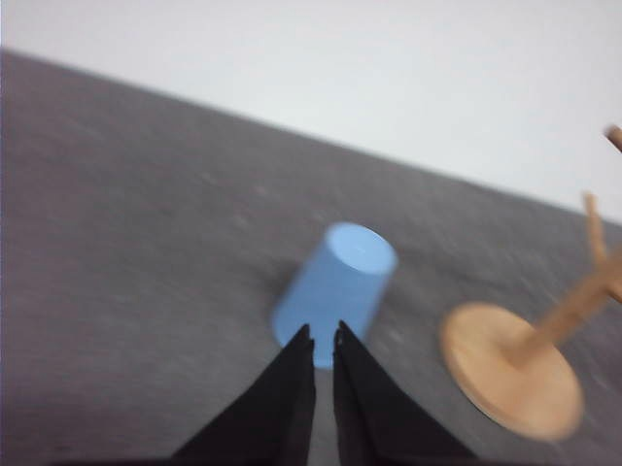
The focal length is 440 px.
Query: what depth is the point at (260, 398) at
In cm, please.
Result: 8.5 cm
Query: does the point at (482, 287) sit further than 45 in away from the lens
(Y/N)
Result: N
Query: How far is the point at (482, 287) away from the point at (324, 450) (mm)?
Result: 319 mm
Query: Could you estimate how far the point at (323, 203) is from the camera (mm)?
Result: 589 mm
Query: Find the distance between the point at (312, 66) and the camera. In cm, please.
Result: 67.2 cm
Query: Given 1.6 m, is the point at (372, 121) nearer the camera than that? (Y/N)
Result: Y
